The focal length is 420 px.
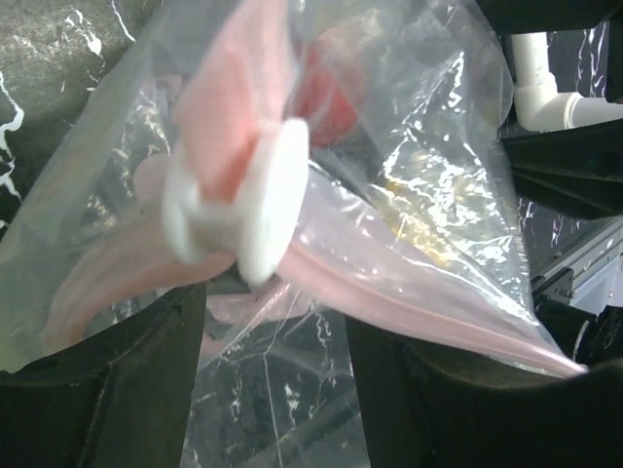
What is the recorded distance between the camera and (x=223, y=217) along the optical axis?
98 millimetres

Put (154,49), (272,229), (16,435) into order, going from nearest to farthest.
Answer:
(16,435)
(272,229)
(154,49)

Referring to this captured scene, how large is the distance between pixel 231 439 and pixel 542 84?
0.389 metres

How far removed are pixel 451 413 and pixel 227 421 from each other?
0.840 feet

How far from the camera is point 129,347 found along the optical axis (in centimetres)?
8.1

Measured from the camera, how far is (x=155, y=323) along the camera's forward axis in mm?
97

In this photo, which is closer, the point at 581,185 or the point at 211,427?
the point at 581,185

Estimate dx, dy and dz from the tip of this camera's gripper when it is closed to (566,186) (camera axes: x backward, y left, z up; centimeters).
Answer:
(-3.0, -11.7, 3.8)

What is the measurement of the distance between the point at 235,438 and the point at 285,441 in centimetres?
5.3

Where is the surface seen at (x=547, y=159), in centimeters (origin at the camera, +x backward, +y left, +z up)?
(-15.9, -8.6, 2.7)

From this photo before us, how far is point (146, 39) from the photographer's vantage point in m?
0.194

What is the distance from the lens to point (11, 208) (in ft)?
0.572

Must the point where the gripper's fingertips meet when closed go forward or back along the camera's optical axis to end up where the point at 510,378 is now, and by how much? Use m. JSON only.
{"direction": "back", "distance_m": 0.083}

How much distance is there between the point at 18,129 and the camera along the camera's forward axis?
17.0cm

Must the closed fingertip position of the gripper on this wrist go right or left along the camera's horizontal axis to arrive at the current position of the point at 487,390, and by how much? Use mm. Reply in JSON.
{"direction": "right", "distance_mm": 34}

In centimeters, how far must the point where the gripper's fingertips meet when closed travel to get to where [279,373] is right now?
17.4

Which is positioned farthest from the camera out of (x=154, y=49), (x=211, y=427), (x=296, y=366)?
(x=296, y=366)

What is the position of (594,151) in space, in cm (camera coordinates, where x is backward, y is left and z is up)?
(-14.7, -9.4, 2.7)

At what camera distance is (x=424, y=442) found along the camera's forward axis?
0.070 metres

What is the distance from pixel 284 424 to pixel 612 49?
0.301m

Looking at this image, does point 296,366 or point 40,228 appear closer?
point 40,228

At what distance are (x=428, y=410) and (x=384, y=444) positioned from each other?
0.033 m

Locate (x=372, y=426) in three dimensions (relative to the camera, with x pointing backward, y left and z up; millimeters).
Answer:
(-107, -15, -48)

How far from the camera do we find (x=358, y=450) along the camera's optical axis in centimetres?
39.2

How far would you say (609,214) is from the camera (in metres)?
0.184

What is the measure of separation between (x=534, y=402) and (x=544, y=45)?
41.0 cm
